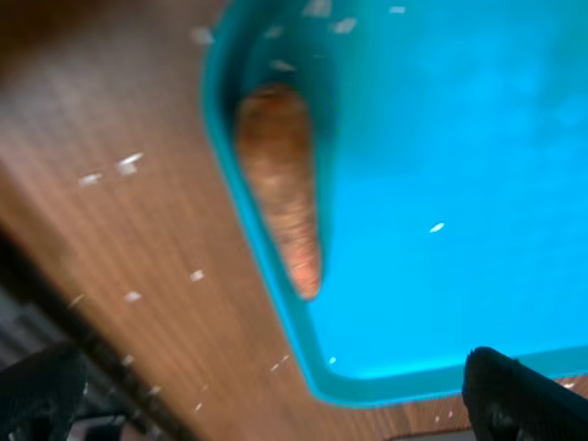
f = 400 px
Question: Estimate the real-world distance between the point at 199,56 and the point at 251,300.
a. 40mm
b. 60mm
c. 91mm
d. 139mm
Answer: d.

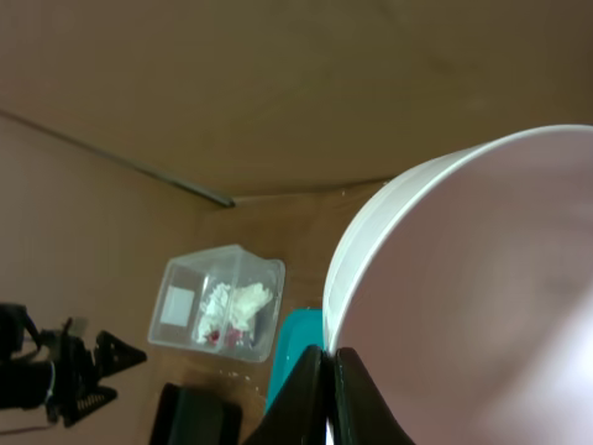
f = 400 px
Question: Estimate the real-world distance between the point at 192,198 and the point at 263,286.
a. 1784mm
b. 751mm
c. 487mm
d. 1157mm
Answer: c.

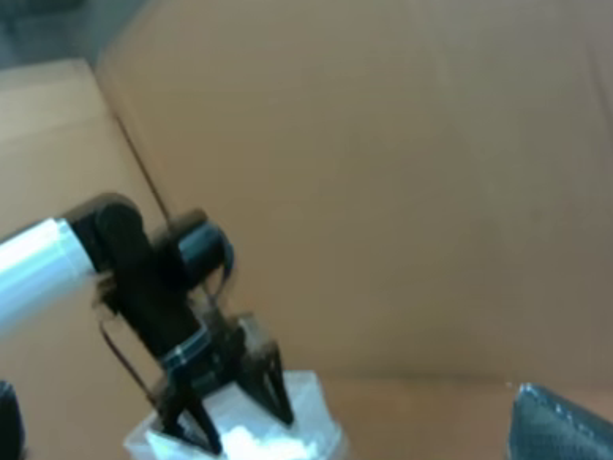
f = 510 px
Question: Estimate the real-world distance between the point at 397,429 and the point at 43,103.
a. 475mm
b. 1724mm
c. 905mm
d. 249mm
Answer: c.

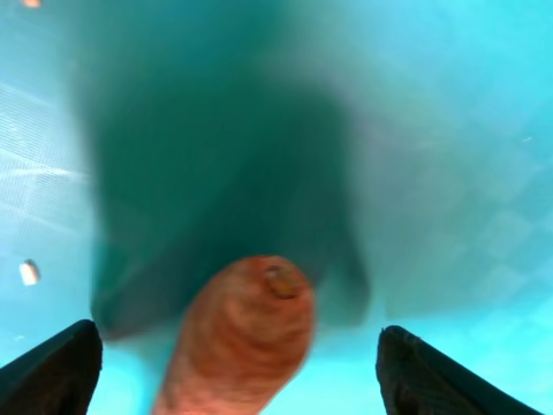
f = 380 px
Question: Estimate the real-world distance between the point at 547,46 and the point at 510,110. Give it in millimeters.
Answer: 13mm.

